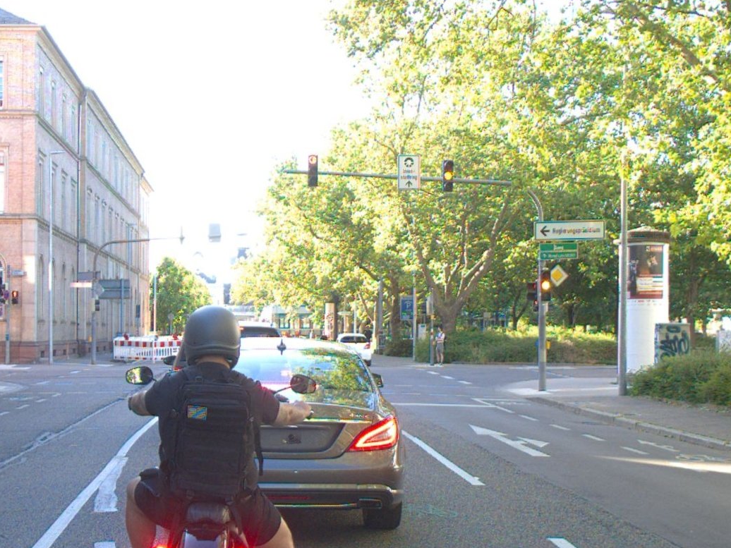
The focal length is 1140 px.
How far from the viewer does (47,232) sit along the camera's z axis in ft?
165

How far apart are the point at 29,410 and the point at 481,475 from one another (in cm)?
1242

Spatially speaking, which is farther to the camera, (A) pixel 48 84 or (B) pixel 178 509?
(A) pixel 48 84

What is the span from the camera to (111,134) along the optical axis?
232ft

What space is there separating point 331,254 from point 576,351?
78.2 ft

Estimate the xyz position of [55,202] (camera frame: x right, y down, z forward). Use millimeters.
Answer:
(-14585, -3223, 52835)

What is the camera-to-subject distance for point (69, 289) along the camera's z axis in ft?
184

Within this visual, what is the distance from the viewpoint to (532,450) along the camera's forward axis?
1527cm

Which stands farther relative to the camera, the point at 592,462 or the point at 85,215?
the point at 85,215

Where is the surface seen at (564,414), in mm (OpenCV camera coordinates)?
(3910, 2647, 22774)

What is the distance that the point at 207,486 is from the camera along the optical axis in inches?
184

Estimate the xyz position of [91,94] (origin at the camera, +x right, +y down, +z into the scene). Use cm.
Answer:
(-1455, -910, 5996)

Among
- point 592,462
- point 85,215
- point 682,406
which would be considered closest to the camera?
point 592,462

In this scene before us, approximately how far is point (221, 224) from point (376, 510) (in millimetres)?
44107

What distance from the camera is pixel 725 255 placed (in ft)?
89.6

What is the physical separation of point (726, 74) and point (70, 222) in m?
43.3

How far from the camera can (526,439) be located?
1684 cm

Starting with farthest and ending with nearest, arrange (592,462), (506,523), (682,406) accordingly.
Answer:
(682,406)
(592,462)
(506,523)

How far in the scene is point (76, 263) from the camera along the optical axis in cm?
5882

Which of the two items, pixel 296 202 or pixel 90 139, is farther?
pixel 296 202

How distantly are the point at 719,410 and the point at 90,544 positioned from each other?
628 inches

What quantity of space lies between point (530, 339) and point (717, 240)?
1223 inches

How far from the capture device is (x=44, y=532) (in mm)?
8505
